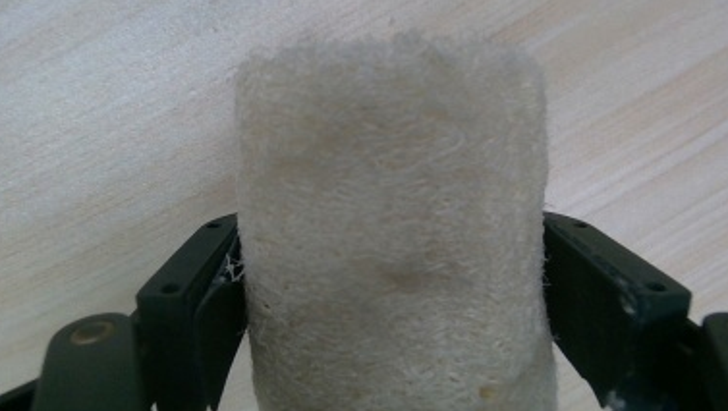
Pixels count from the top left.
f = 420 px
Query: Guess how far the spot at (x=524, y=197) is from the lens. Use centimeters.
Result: 7.2 centimeters
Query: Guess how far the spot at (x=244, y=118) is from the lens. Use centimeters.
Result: 7.1 centimeters
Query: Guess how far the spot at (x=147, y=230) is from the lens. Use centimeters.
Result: 11.2 centimeters
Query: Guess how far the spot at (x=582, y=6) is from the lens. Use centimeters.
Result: 12.1 centimeters
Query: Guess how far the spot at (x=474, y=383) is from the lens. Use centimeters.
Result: 7.1 centimeters
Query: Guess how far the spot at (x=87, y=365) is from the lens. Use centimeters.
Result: 5.6 centimeters
